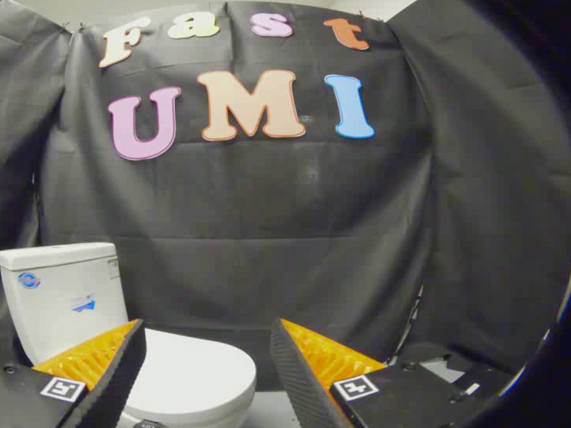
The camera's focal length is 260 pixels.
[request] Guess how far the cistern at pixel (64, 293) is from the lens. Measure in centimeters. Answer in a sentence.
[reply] The cistern at pixel (64, 293) sits 41.0cm from the camera.
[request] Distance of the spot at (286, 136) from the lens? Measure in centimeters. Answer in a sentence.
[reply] From the lens, the spot at (286, 136) is about 84.5cm away.
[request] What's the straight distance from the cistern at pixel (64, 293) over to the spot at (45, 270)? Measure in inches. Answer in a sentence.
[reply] The cistern at pixel (64, 293) and the spot at (45, 270) sit about 3.4in from each other.
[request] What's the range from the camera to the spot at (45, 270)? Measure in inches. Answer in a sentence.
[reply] The spot at (45, 270) sits 14.7in from the camera.
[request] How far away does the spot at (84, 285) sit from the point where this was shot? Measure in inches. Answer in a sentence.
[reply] The spot at (84, 285) appears at a camera distance of 18.7in.
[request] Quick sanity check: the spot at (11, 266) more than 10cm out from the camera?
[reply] Yes
